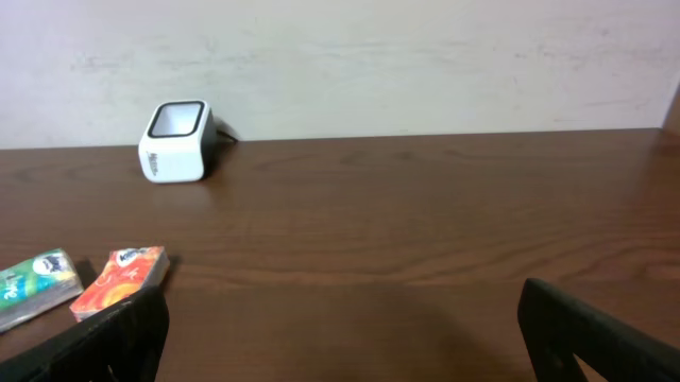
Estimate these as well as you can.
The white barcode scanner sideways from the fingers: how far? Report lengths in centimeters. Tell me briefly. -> For the white barcode scanner: 22.2 cm to the left.
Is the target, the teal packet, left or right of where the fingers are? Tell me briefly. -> Easy: left.
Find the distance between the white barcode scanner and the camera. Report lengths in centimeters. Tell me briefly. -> Close to 47.3 cm.
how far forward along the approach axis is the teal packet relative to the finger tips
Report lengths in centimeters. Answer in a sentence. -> The teal packet is 16.4 cm ahead.
